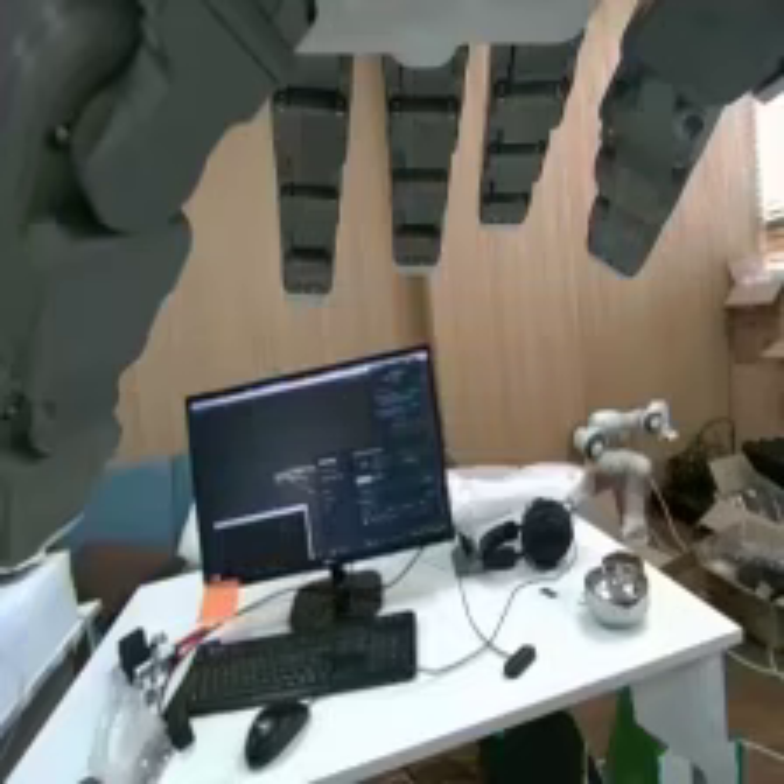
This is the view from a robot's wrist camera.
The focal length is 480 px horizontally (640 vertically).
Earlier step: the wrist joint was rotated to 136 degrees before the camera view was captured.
Operator: the round silver metal vessel at <617, 593>, width
Robot: 10.2cm
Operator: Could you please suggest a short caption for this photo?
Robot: Robot hand above a cluttered workstation
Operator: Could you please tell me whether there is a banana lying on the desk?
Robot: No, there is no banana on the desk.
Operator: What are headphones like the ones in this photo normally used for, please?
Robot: Listening to audio
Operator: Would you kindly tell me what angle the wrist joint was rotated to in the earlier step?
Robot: The wrist joint was rotated to 136 degrees.
